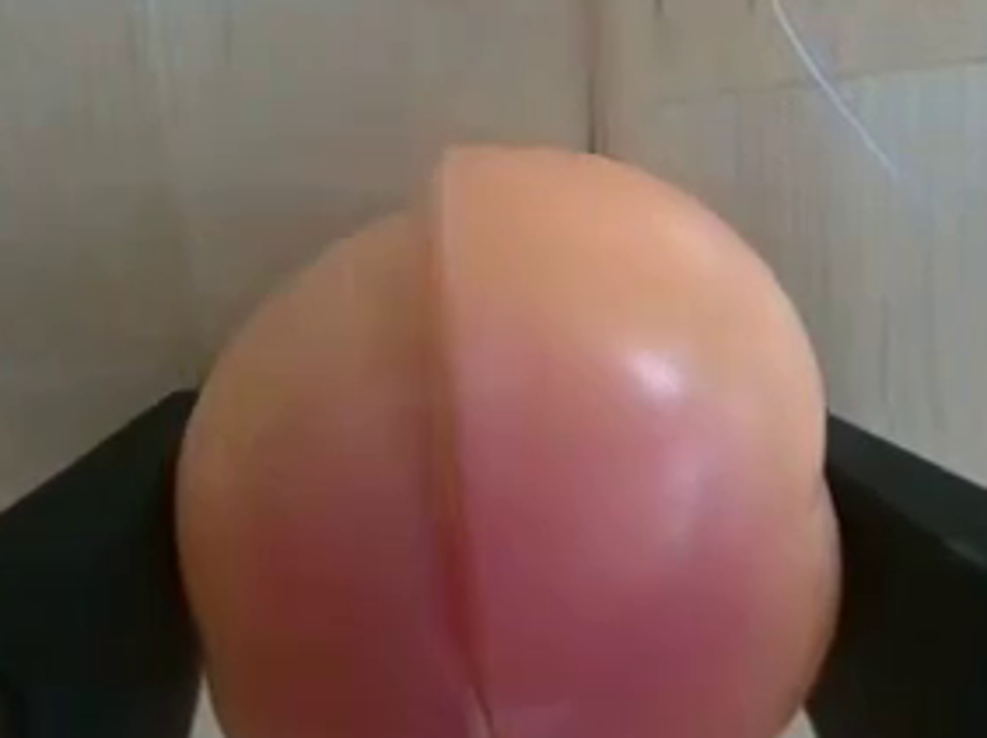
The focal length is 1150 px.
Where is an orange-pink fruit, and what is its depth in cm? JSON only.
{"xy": [505, 526], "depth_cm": 7.4}
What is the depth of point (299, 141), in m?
0.107
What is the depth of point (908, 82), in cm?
11.1
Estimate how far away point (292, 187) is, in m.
0.108
